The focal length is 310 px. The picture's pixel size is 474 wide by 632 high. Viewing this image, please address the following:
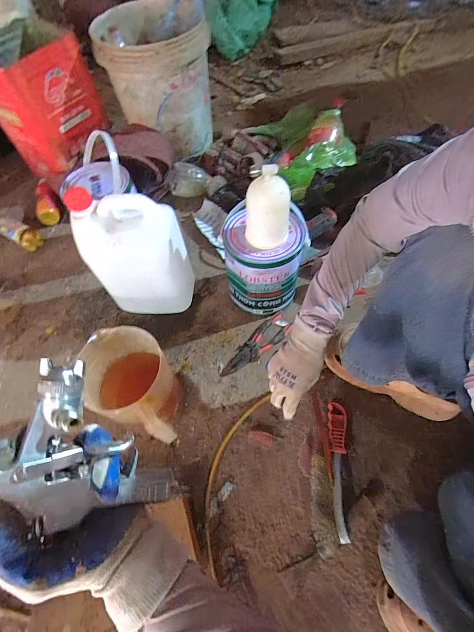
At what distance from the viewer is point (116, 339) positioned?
0.52 metres

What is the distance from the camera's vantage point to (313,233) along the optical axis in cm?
79.4

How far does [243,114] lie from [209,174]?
0.51 m

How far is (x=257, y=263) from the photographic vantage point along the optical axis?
578 mm

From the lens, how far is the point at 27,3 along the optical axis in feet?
3.62

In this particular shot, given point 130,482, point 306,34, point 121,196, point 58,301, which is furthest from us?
point 306,34

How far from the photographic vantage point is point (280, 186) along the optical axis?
1.627 feet

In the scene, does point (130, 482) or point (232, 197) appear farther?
point (232, 197)

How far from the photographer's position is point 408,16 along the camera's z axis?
1477 mm

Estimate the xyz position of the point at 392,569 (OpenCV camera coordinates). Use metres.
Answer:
(0.195, 0.317, 0.389)

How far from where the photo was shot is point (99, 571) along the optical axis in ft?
0.74

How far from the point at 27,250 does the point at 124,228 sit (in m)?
0.51

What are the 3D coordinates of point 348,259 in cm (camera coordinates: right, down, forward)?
(15.6, -7.9, 43.4)

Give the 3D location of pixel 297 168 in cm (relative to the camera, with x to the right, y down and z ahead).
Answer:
(15.8, -38.6, 81.6)

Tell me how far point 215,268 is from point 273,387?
0.41 m

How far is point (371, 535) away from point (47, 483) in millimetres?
517

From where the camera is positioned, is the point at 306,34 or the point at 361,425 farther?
the point at 306,34

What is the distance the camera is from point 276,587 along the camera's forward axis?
19.45 inches

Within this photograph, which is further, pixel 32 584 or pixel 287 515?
pixel 287 515

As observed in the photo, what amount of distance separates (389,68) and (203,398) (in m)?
1.46

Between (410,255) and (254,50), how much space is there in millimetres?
1647

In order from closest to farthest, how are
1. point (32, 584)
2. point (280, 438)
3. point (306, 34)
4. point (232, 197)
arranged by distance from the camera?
point (32, 584) → point (280, 438) → point (232, 197) → point (306, 34)

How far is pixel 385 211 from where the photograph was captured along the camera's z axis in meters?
0.35
